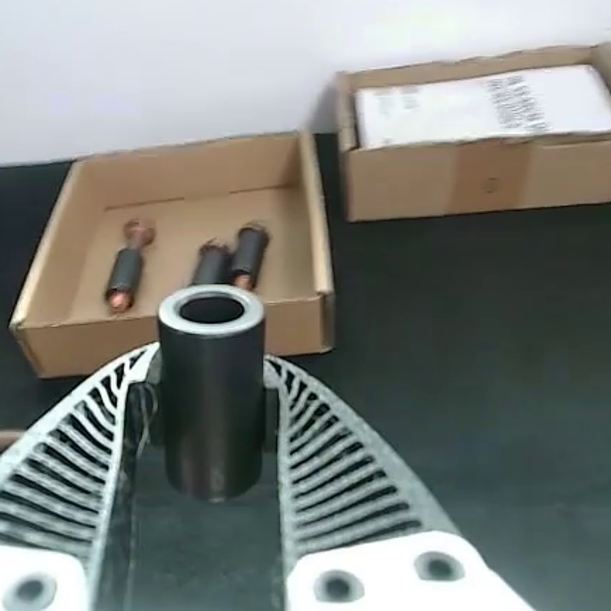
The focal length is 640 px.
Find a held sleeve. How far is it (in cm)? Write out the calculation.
Position in the image: (211, 408)
Opposite edges: (210, 286), (214, 500)
Apparent size = √((214 - 210)² + (500 - 286)²) = 214 px
Physical size ≈ 4.1 cm
Distance from the camera = focal length · physical size / apparent size = 640 · 4.1 / 214 = 12.3 cm
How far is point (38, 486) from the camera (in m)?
0.093
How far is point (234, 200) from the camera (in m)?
0.433
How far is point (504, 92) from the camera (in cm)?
41.9
